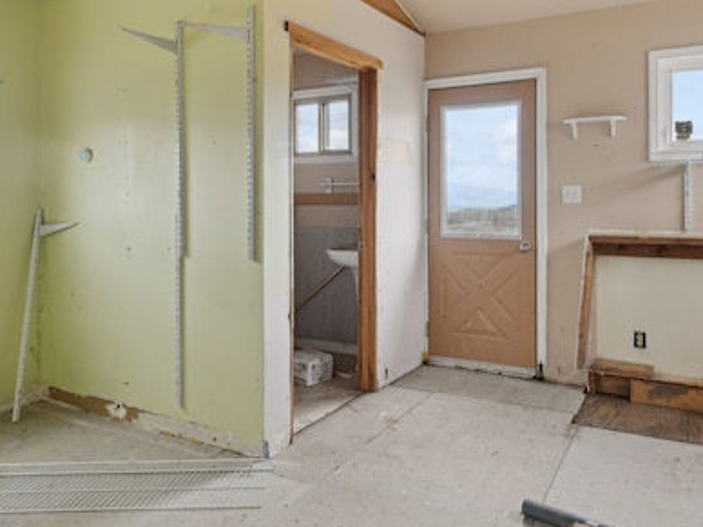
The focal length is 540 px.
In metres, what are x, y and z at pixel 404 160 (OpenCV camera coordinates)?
(0.39, -0.73, 3.74)

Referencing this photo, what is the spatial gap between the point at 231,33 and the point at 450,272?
222cm

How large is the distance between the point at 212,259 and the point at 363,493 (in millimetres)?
1326

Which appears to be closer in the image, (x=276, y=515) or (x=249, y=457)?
(x=276, y=515)

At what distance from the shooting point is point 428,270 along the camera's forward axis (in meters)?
4.07

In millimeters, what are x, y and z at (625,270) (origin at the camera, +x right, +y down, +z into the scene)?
(1809, 51, 3307)

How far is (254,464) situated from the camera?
2690 mm

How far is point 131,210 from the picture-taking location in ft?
10.4

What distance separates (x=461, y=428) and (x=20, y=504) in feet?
6.54

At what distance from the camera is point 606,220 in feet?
10.9

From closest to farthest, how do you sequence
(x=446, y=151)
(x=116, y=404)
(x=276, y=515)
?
(x=276, y=515) < (x=116, y=404) < (x=446, y=151)

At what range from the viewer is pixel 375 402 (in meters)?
3.40

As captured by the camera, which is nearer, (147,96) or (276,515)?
(276,515)

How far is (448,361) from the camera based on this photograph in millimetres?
4044

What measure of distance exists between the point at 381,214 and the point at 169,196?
1.26 m

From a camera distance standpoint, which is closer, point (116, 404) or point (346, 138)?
point (116, 404)

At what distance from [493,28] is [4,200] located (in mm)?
3302

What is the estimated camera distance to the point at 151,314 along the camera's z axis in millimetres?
3124

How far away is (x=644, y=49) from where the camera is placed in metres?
3.12

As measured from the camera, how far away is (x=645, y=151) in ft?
10.4

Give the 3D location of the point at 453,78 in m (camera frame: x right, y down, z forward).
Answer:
(0.76, -1.37, 3.81)

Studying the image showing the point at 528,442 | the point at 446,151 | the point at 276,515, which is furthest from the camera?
the point at 446,151

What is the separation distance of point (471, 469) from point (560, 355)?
4.77ft
